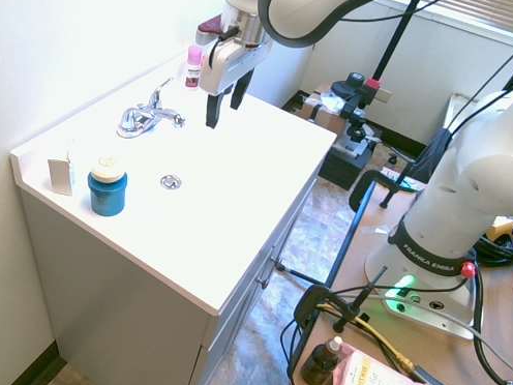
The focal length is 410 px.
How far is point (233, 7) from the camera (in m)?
0.627
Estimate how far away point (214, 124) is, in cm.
76.4
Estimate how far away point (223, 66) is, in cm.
63.8
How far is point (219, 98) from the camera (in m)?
0.714
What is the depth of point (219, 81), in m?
0.654
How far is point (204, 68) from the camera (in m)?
0.647
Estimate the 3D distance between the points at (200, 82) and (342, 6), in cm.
24.8
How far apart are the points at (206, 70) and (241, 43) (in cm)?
7.2
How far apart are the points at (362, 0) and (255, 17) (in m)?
0.178
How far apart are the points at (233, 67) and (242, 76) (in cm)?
11.1
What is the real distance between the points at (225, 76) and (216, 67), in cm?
3.5
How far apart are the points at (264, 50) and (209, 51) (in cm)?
16.4
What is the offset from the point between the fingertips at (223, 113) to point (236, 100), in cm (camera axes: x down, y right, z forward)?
-2.7, 2.6, 1.6
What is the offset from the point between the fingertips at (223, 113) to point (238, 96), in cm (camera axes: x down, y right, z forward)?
-3.4, 2.9, 0.8
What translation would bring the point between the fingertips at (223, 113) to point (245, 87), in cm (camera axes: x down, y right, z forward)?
-4.9, 4.2, -0.5
